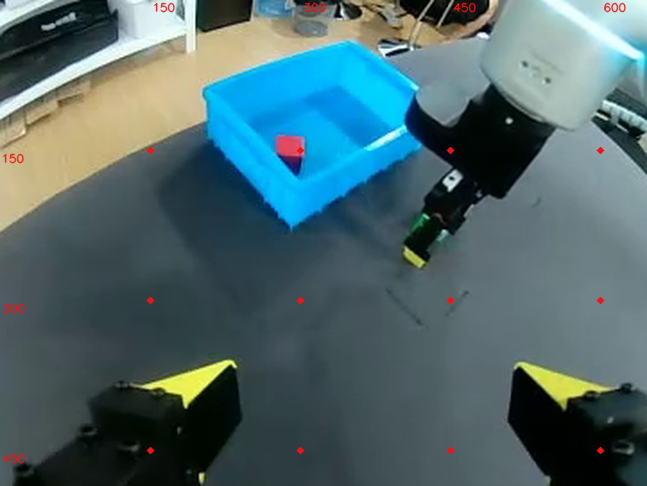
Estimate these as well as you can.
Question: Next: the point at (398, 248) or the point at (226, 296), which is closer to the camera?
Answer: The closer one is the point at (226, 296).

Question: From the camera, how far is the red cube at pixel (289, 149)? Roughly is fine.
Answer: About 378 millimetres.

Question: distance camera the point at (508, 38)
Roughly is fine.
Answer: 193 millimetres.

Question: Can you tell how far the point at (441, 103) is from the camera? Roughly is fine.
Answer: Around 291 millimetres.

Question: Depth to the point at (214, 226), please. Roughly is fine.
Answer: 355 millimetres, roughly.

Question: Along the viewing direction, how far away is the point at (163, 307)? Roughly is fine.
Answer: About 303 millimetres.

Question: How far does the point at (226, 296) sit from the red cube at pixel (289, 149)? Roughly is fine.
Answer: 160 millimetres or so.

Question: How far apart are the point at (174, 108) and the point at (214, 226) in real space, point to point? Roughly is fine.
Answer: ~1317 millimetres

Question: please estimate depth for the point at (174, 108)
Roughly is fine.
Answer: The depth is 1433 millimetres.

